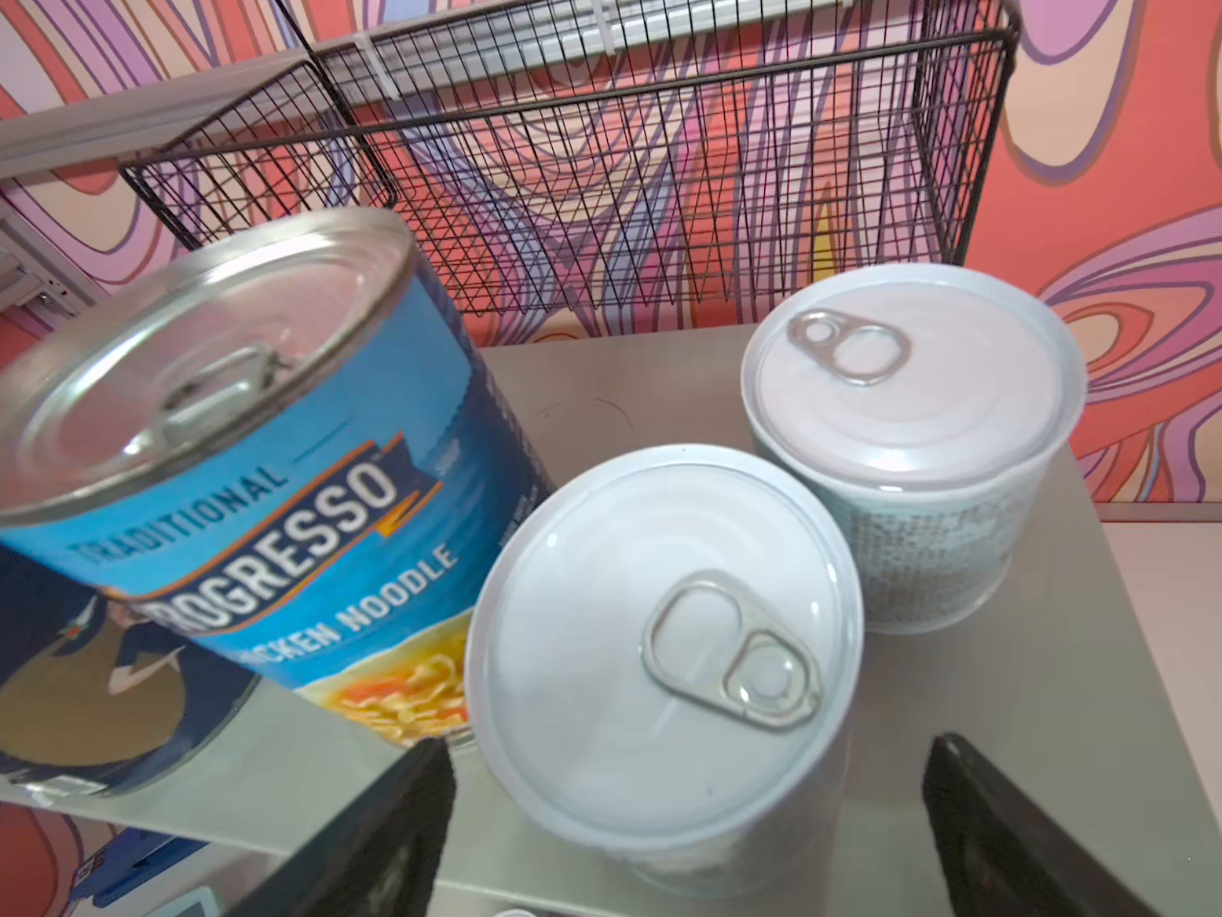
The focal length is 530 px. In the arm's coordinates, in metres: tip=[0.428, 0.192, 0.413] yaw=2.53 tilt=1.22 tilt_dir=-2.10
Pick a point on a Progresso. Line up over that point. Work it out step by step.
Progresso: at (292, 524)
Going straight down, the gripper lands at: (681, 765)
Error right in the picture ≈ -0.056 m
Error up in the picture ≈ 0.026 m
Picture right, in the arm's axes = (cos(yaw), sin(yaw)) = (cos(2.53), sin(2.53)) = (-0.819, 0.574)
Picture up, in the arm's axes = (-sin(yaw), cos(yaw)) = (-0.574, -0.819)
Move = error right × picture right + error up × picture up = -0.056 × (-0.819, 0.574) + 0.026 × (-0.574, -0.819) = (0.031, -0.053) m
Target = tip + move = (0.428, 0.192) + (0.031, -0.053) = (0.459, 0.139) m
Distance to move = √(0.031² + (-0.053)²) = 0.061 m
Lined up before moving (within 0.02 m)? 0.061 ≥ 0.02, so no
